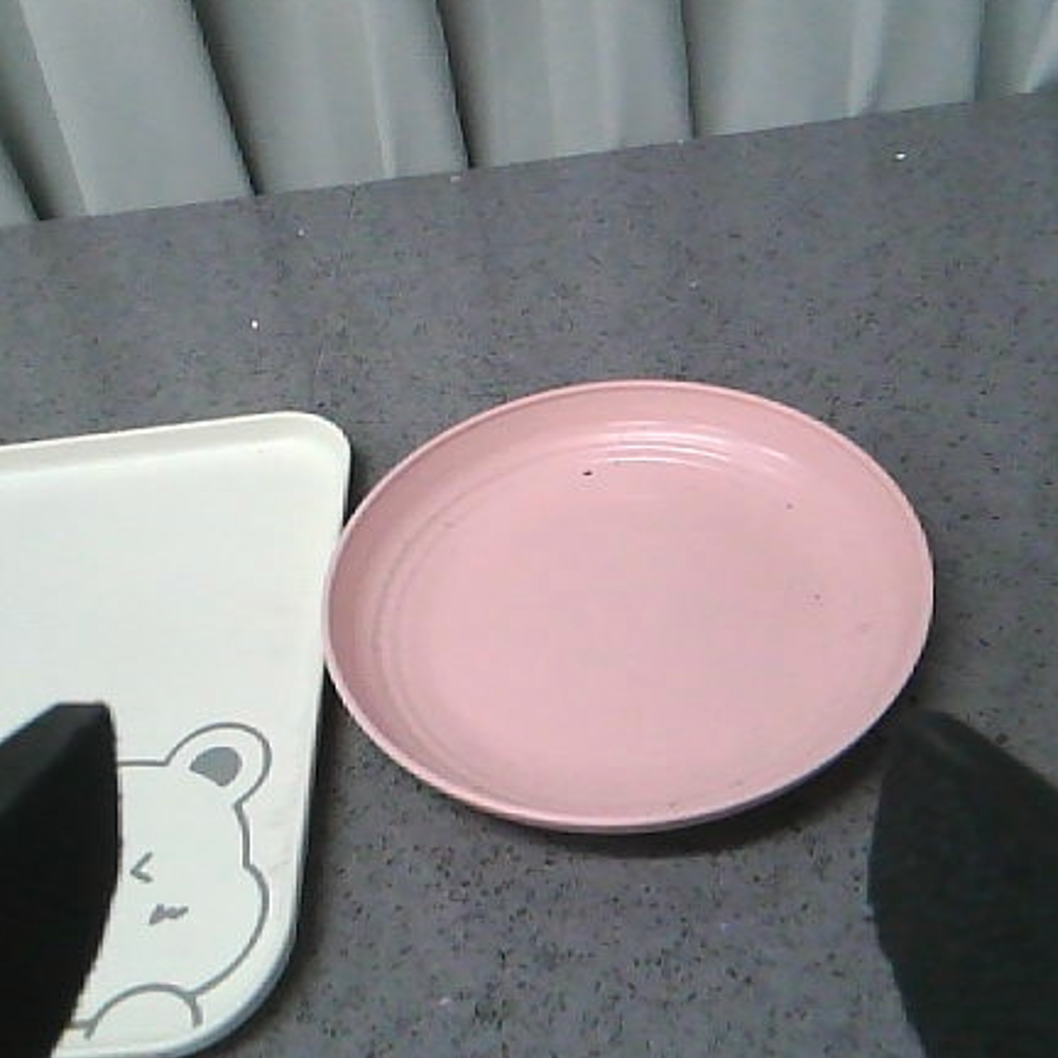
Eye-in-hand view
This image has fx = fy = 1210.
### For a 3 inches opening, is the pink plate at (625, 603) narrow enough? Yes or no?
no

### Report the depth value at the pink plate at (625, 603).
about 42.0 centimetres

